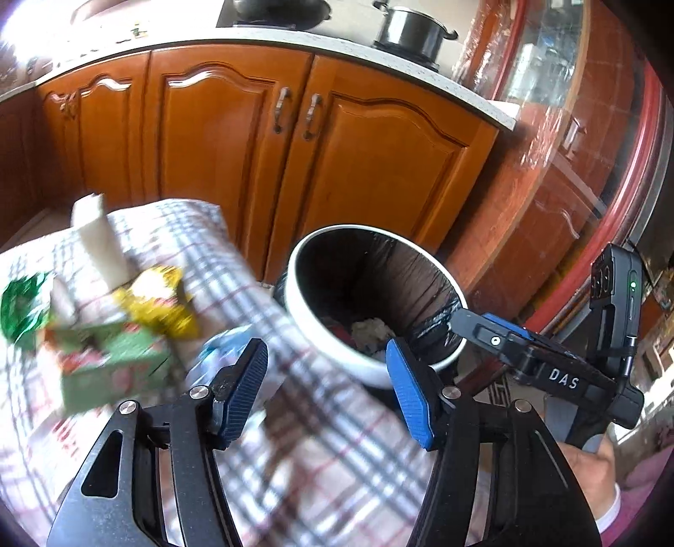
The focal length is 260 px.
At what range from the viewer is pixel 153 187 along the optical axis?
648 millimetres

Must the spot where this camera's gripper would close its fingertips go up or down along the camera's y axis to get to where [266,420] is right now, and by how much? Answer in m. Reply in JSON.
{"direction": "down", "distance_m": 0.063}

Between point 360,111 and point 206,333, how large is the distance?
1.728 feet

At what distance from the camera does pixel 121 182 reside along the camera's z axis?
0.636 meters

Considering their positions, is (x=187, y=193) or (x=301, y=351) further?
(x=187, y=193)

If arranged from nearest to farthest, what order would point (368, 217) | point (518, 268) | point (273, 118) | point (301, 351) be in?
point (301, 351) → point (518, 268) → point (273, 118) → point (368, 217)

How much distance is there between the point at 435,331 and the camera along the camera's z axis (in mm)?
291

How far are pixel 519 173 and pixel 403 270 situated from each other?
437 mm

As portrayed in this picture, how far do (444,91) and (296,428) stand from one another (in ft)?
1.990

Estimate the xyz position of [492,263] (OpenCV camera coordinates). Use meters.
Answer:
(0.394, -0.031, 0.521)

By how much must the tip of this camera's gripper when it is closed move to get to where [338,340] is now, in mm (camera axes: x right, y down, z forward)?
(10, 13, 63)

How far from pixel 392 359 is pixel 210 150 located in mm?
667

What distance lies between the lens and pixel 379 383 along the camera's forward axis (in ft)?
0.649

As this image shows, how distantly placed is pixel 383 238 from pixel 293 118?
1.235 feet

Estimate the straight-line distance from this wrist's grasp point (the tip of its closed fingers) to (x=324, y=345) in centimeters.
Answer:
7.1

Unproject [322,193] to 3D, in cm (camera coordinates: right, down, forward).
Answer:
(-0.6, -20.5, 62.2)

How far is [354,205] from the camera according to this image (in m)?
0.633

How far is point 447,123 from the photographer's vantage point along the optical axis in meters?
0.460

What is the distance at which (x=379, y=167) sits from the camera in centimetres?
55.9

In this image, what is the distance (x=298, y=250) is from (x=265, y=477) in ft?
0.672

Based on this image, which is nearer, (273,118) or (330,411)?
(330,411)

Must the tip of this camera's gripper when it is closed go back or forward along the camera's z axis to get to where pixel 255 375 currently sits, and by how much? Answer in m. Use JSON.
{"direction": "back", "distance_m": 0.031}

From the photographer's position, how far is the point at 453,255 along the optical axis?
27.89 inches

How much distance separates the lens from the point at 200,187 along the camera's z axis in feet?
2.099

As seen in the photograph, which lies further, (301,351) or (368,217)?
(368,217)

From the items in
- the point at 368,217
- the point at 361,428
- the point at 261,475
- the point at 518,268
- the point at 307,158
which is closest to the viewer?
the point at 261,475

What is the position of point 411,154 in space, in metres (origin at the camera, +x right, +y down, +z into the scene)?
(0.197, -0.279, 0.524)
